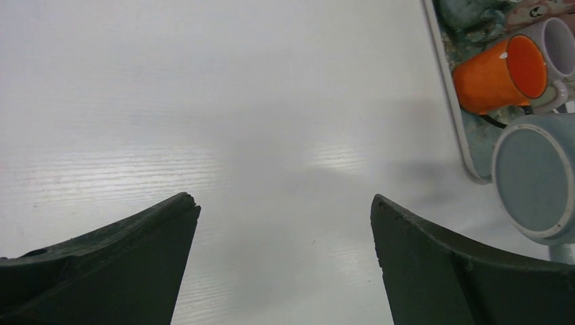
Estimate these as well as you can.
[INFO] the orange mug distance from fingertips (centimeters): 38
